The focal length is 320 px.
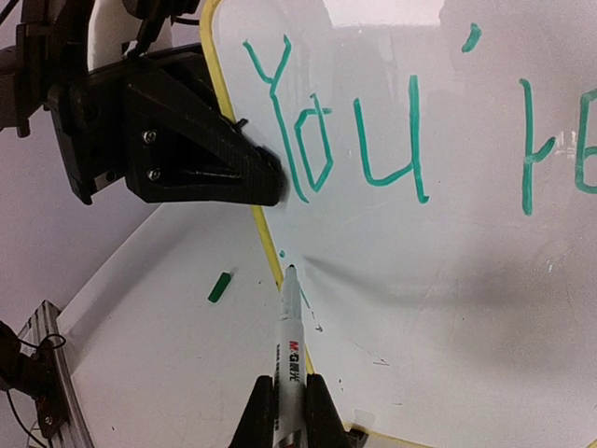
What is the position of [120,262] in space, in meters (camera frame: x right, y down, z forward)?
(-0.323, 0.072, 0.552)

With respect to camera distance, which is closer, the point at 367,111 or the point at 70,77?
the point at 367,111

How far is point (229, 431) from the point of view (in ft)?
0.92

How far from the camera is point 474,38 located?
0.07 meters

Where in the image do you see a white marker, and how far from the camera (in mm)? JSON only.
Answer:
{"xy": [290, 351], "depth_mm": 104}

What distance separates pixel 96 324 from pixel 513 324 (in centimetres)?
56.9

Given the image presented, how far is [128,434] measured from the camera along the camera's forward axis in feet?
1.02

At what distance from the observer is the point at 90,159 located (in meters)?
0.13

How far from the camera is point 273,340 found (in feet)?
1.11

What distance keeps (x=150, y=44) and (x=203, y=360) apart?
0.33m

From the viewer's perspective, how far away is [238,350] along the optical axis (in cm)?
34.5

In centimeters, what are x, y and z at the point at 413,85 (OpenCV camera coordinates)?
(3.6, -4.1, 8.4)

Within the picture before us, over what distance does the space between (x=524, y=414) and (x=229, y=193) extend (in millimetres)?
202

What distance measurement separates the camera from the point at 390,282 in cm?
12.9

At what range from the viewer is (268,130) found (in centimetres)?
12.0

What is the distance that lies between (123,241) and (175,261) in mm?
211

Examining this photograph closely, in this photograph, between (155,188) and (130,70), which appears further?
(155,188)

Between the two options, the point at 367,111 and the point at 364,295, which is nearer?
the point at 367,111
